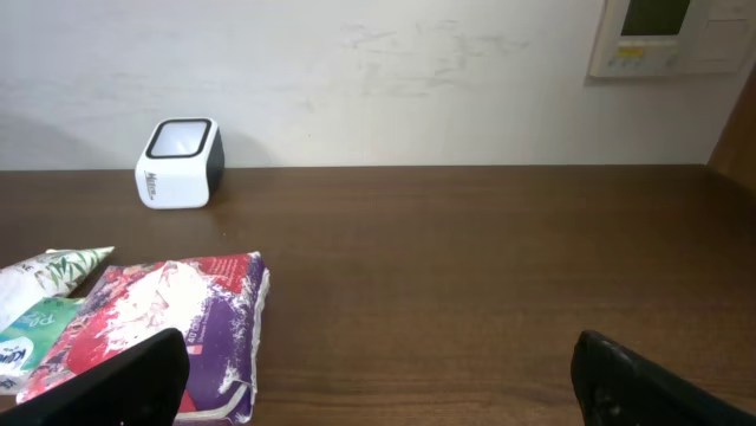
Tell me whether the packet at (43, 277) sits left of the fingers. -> Yes.
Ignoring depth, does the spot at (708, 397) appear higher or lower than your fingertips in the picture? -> The spot at (708, 397) is lower in the picture.
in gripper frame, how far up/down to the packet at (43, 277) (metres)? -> The gripper's vertical error to the packet at (43, 277), expressed in its own frame, is 0.107m down.
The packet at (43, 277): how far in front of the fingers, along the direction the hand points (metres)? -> Along the gripper's pointing direction, the packet at (43, 277) lies ahead of the fingertips by 0.187m.
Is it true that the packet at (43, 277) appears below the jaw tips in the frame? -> No.
